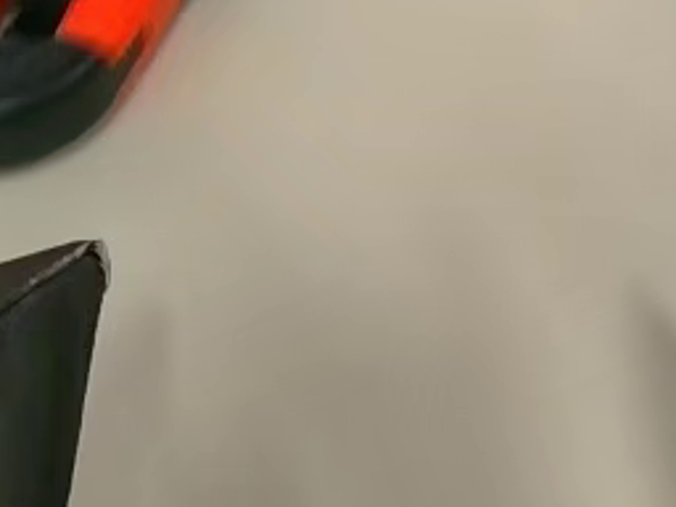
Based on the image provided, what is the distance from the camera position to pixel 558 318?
161mm

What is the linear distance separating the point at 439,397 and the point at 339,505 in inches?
0.85

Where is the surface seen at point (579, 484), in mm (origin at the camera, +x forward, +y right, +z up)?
(153, 36, -34)

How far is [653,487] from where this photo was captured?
153mm

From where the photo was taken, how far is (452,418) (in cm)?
15.4

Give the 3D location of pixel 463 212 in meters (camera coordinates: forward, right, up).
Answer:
(0.166, 0.020, 0.007)

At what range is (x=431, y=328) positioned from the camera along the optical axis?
15.9cm

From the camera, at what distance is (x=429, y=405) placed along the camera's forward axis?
0.508 ft

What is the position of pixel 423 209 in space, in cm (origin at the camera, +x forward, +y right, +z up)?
(16.5, 1.4, 0.7)

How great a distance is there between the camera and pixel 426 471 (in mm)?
151

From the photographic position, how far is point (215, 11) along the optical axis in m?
0.176

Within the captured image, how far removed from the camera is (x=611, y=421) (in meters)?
0.156

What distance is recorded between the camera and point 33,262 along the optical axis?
9.6 cm
